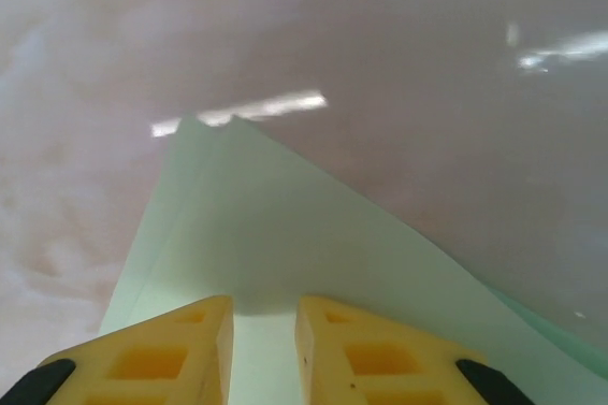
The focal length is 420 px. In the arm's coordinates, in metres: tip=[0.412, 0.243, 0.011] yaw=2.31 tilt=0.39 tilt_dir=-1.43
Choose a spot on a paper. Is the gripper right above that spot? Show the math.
Paper: at (275, 227)
Spot straight below the gripper: (267, 315)
Error right in the picture ≈ 0.003 m
Error up in the picture ≈ 0.022 m
Picture right, in the arm's axes = (cos(yaw), sin(yaw)) = (cos(2.31), sin(2.31)) = (-0.674, 0.739)
Picture up, in the arm's axes = (-sin(yaw), cos(yaw)) = (-0.739, -0.674)
Move = error right * picture right + error up * picture up = 0.003 * (-0.674, 0.739) + 0.022 * (-0.739, -0.674) = (-0.018, -0.013) m
New position = tip + move = (0.412, 0.243) + (-0.018, -0.013) = (0.394, 0.230) m
Distance to move = sqrt((-0.018)^2 + (-0.013)^2) = 0.022 m
Lined up (within 0.02 m)? 0.022 >= 0.02, so no
